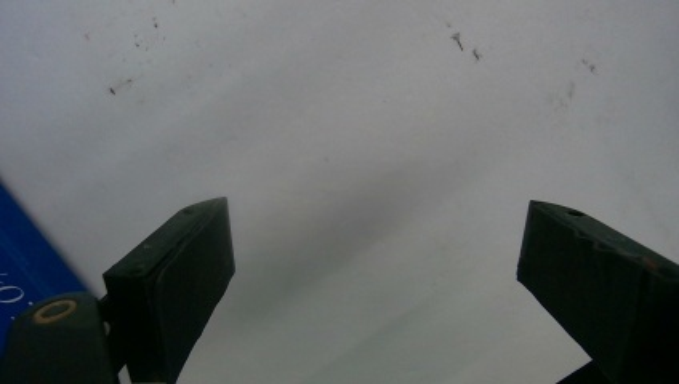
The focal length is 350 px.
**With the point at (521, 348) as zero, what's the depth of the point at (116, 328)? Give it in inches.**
-4.0

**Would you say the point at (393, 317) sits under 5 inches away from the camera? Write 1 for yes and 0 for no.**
0

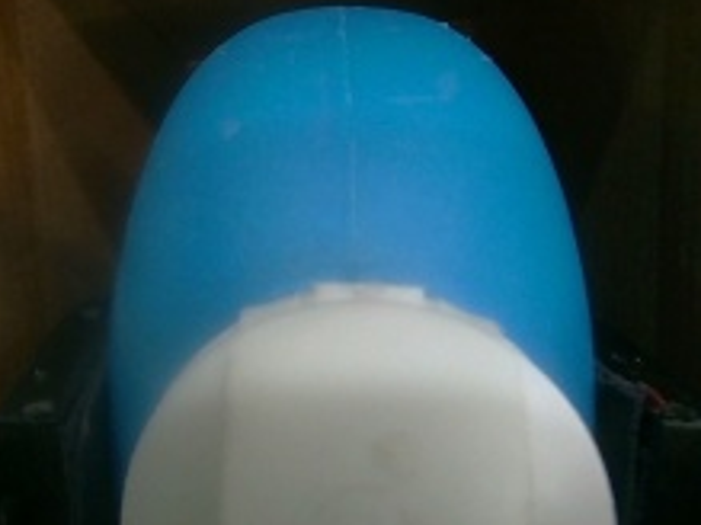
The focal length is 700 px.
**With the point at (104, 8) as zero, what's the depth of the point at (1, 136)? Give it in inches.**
-1.4

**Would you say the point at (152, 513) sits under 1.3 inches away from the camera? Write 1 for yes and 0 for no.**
0

